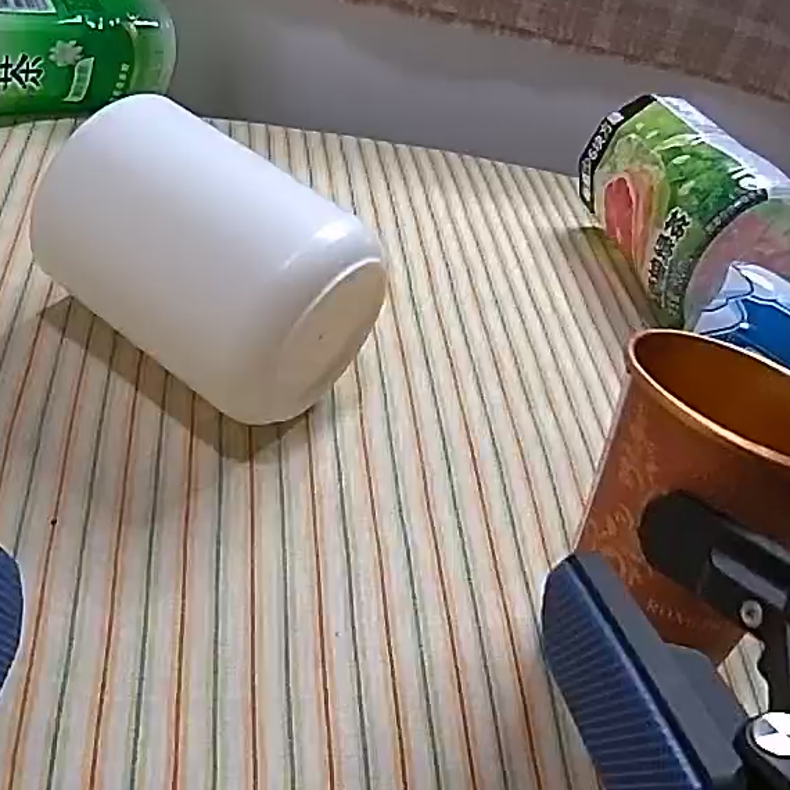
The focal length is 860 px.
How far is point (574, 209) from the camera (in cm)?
42.7
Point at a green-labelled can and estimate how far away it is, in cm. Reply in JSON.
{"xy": [49, 53], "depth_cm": 36.7}
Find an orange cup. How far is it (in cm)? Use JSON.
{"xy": [780, 478], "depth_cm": 15.5}
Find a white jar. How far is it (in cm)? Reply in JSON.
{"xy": [250, 284], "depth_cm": 22.8}
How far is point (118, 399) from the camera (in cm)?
26.6
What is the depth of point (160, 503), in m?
0.239
